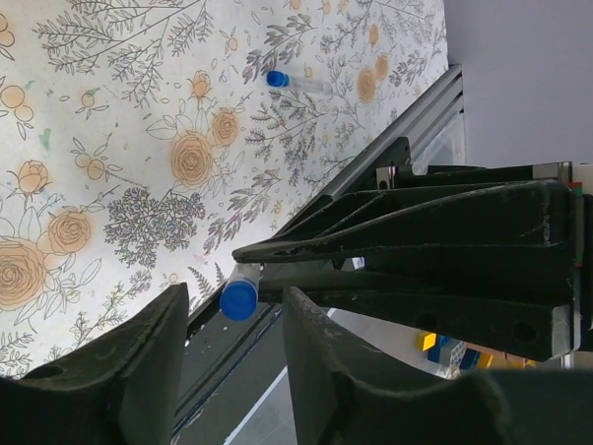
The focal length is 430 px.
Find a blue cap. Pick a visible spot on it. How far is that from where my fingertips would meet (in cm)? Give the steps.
Where the fingertips would meet: pixel (233, 294), depth ≈ 14.9 cm
Blue cap: pixel (238, 297), depth ≈ 14.6 cm
Forward = object depth − fingertip depth = 14.6 − 14.9 = -0.3 cm
Right of the fingertips ≈ 0.2 cm
Down from the fingertips ≈ 0.1 cm
Distance = √(forward² + right² + down²) = √((-0.3)² + 0.2² + 0.1²) = 0.4 cm
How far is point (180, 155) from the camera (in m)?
0.311
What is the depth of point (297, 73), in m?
0.387
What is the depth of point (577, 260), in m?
0.143
